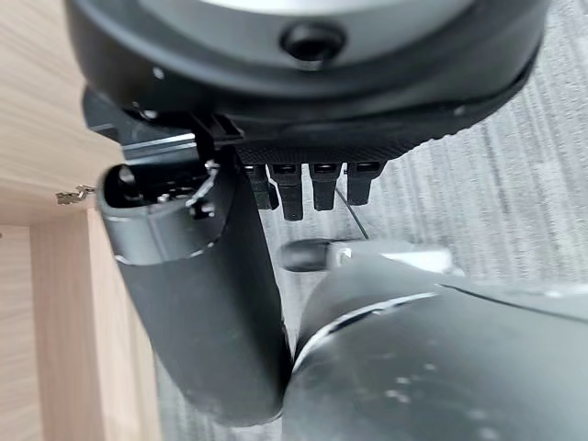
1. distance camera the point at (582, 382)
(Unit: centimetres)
about 6.7 cm
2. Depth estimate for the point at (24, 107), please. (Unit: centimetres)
about 33.6 cm
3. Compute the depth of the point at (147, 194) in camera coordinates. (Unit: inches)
about 2.4 in
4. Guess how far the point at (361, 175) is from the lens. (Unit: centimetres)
about 11.5 cm
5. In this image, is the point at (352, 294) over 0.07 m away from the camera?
yes
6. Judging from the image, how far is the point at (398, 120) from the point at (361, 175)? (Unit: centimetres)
about 6.0 cm
